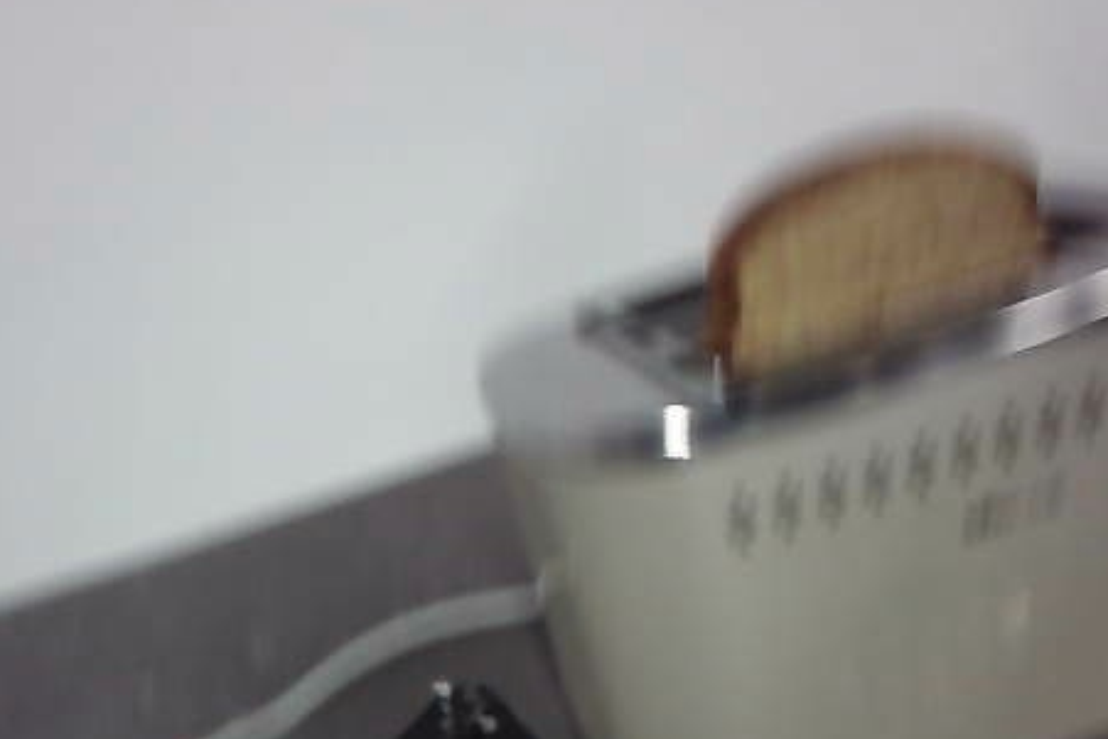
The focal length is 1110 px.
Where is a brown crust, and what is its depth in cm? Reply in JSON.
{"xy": [723, 308], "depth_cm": 32.8}
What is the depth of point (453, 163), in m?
0.739
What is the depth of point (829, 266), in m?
0.315
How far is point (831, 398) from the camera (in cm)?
31.1
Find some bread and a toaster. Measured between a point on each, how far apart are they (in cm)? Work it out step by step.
Bread: pixel (897, 239), depth ≈ 31.7 cm
Toaster: pixel (858, 590), depth ≈ 32.0 cm
Difference in the image plane ≈ 10.0 cm
Depth difference = 32.0 - 31.7 = 0.3 cm
Distance = √(difference in the image plane² + depth difference²) = √(10.0² + 0.3²) = 10.0 cm
